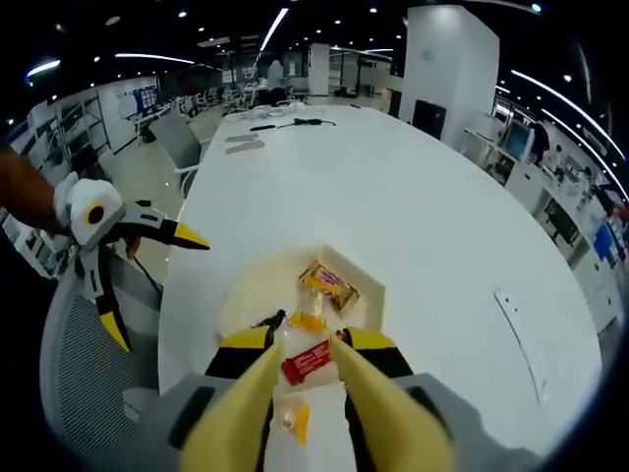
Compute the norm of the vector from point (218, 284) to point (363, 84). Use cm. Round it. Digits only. 669
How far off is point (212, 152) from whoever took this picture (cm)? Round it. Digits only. 68
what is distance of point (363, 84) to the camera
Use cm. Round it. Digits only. 477
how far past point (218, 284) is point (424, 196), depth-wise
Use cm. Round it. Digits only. 18
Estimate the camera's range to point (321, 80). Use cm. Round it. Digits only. 480
